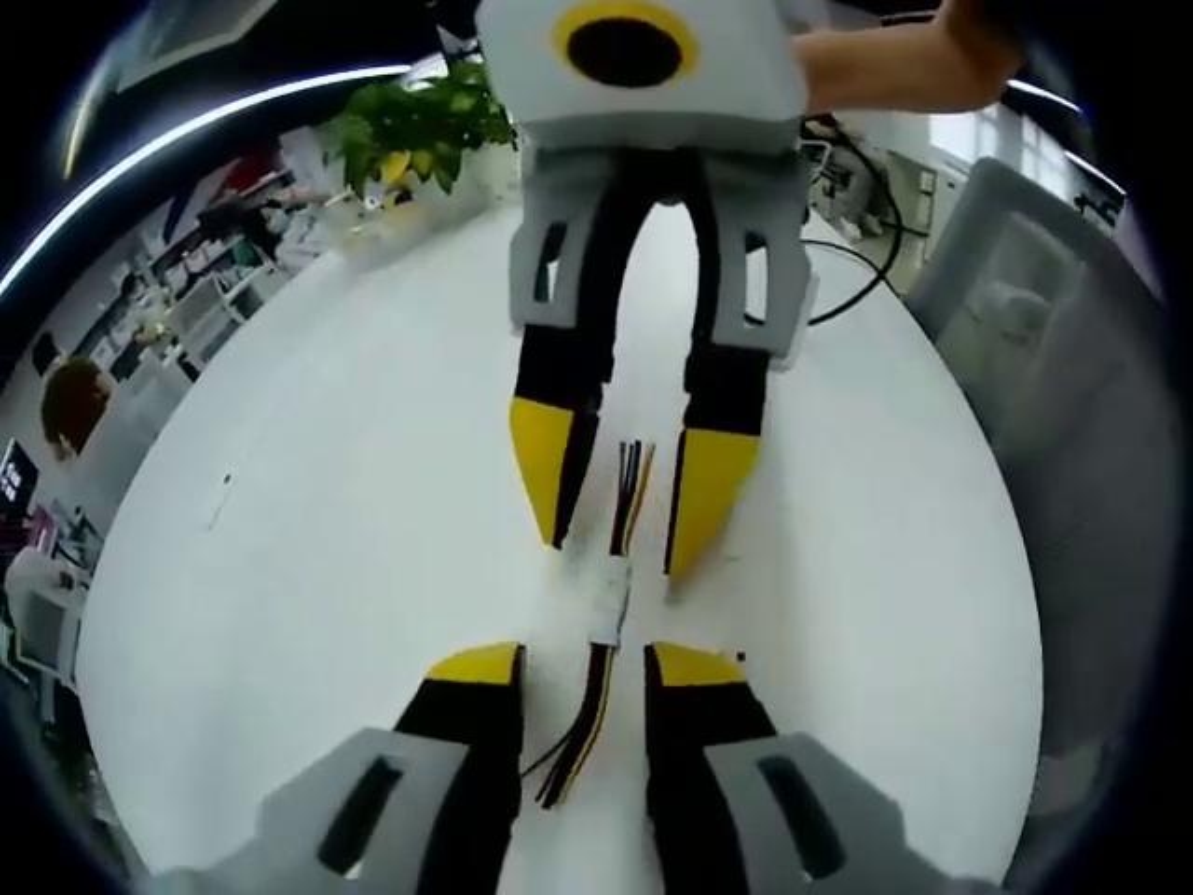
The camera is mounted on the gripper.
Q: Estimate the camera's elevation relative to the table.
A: The camera is at 147 millimeters.
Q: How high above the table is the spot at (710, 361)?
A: It's 81 millimeters up.
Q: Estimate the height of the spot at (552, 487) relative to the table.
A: Its height is 53 millimeters.
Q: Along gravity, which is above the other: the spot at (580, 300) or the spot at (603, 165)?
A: The spot at (603, 165) is higher.
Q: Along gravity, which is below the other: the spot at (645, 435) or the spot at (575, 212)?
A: The spot at (645, 435) is lower.
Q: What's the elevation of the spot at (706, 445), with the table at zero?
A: Its height is 65 millimeters.
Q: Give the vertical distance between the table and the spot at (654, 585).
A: Its height is 0 millimeters.
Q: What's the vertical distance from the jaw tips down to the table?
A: The drop is 20 millimeters.
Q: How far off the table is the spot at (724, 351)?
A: It's 83 millimeters up.
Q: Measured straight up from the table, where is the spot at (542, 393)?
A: It's 75 millimeters up.
